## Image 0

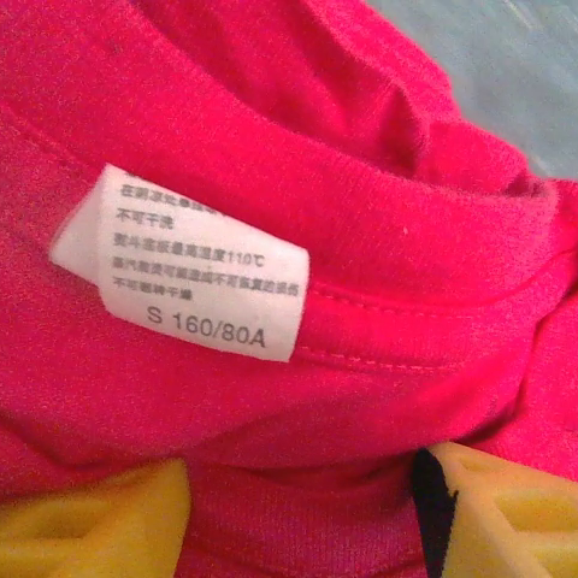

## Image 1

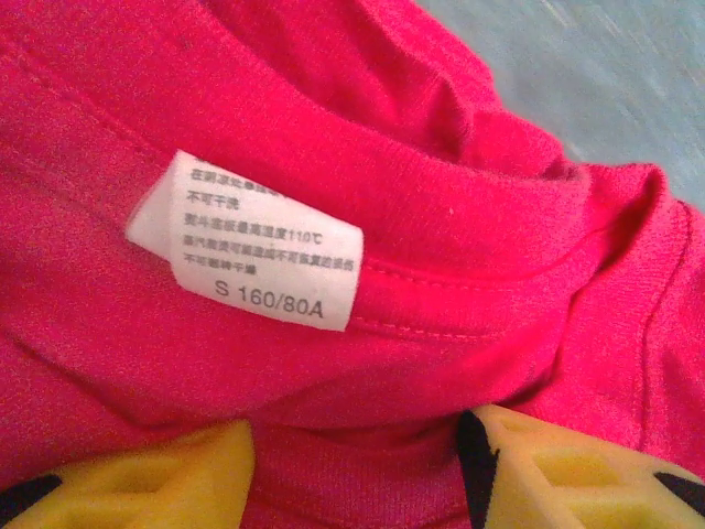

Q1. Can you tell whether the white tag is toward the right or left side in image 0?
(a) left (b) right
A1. (a)

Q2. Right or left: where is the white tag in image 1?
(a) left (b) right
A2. (a)

